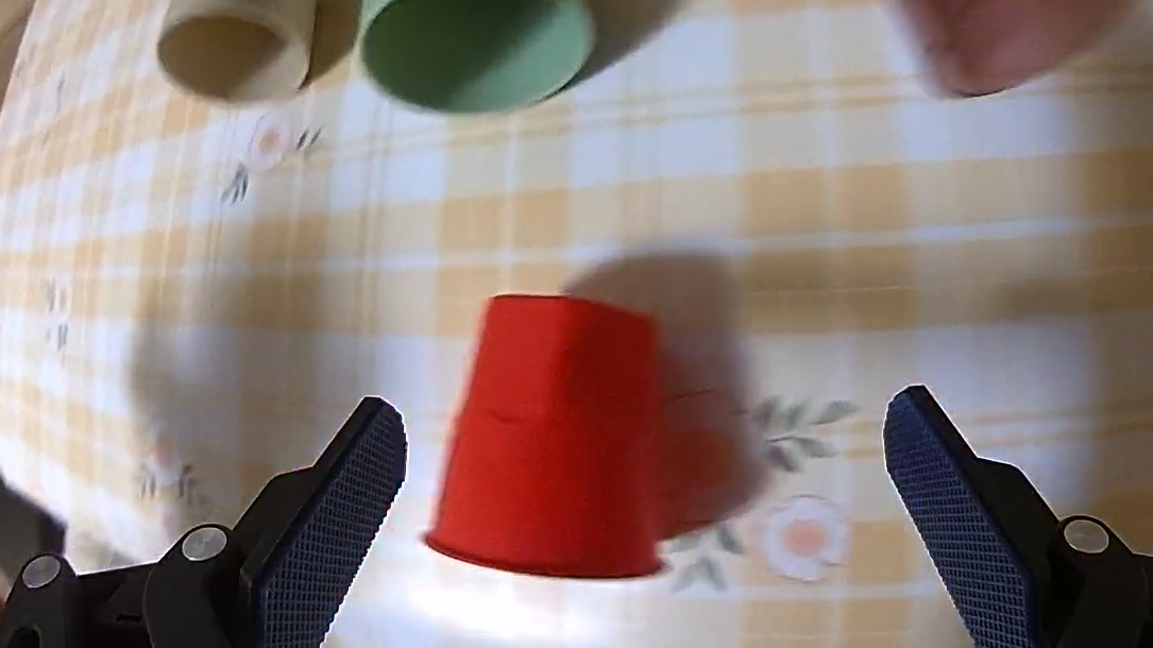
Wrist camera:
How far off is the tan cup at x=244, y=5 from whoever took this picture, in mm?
209 millimeters
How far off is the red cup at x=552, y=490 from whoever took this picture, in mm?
136 millimeters
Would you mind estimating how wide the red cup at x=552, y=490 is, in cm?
5.1 centimeters
